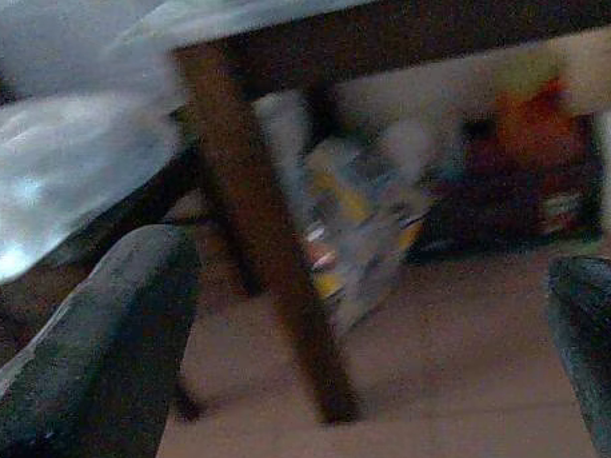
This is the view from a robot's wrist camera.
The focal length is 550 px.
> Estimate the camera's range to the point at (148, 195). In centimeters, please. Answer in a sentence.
The estimated depth of the point at (148, 195) from the camera is 93.8 cm.
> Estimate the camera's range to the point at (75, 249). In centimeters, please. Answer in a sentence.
The estimated depth of the point at (75, 249) from the camera is 83.4 cm.
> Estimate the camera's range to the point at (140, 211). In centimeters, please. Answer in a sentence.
The estimated depth of the point at (140, 211) from the camera is 91.7 cm.
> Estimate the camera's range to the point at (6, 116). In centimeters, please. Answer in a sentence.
The estimated depth of the point at (6, 116) from the camera is 92.6 cm.
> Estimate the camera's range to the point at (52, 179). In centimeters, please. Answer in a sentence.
The estimated depth of the point at (52, 179) from the camera is 83.0 cm.
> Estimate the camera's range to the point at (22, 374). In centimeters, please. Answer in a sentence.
The estimated depth of the point at (22, 374) from the camera is 6.3 cm.
